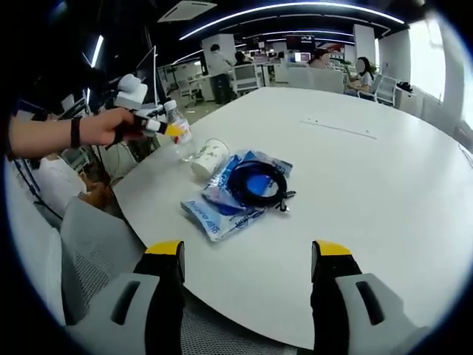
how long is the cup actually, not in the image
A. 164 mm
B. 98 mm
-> B. 98 mm
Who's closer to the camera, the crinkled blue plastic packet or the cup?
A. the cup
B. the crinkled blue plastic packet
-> B. the crinkled blue plastic packet
